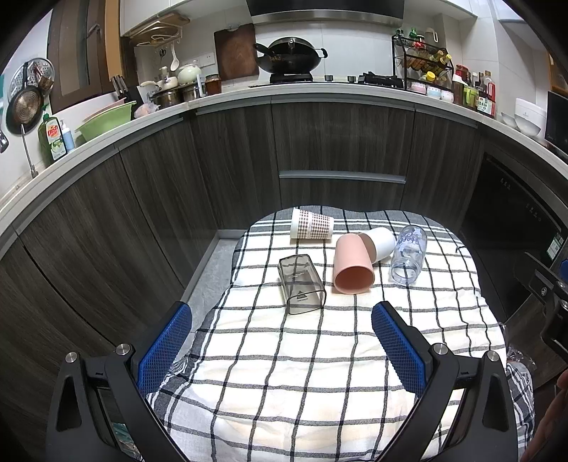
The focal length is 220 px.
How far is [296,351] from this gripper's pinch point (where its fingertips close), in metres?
0.229

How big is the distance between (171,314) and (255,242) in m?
0.436

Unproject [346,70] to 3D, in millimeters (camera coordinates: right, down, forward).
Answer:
(408, -1065, 1015)

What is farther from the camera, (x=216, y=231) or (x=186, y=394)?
(x=216, y=231)

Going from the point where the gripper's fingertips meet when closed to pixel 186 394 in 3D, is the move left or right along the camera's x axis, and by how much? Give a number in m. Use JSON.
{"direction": "left", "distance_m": 0.148}

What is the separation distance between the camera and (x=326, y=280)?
16.49 inches

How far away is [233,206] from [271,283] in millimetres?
793

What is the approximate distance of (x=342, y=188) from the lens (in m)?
0.965

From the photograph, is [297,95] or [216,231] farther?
[216,231]

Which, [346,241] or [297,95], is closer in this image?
[346,241]

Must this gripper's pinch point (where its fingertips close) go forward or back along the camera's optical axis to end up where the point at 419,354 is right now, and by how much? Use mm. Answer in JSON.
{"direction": "back", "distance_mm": 69}

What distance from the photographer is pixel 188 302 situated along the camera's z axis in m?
0.972

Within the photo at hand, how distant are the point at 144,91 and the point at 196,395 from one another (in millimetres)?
1561

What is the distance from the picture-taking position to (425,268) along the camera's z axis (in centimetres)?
40.7

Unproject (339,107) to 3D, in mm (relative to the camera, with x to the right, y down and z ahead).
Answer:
(230, -526, 726)

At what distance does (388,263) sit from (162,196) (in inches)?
30.86

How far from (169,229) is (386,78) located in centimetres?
120.5

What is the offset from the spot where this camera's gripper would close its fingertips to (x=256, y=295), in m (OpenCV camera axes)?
(-0.046, 0.068, 0.273)

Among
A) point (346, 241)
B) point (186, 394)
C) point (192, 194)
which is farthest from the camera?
point (192, 194)

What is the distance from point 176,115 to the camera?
735 millimetres

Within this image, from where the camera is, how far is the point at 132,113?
0.860m

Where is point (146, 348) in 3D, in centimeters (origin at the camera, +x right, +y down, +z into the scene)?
(-5.2, 4.1, 6.5)

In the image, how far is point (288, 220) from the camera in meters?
0.579

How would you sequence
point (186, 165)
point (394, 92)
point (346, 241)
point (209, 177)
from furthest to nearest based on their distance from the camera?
1. point (209, 177)
2. point (186, 165)
3. point (394, 92)
4. point (346, 241)

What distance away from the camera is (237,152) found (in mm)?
929

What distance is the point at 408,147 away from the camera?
76.9cm

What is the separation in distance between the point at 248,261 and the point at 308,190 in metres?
0.631
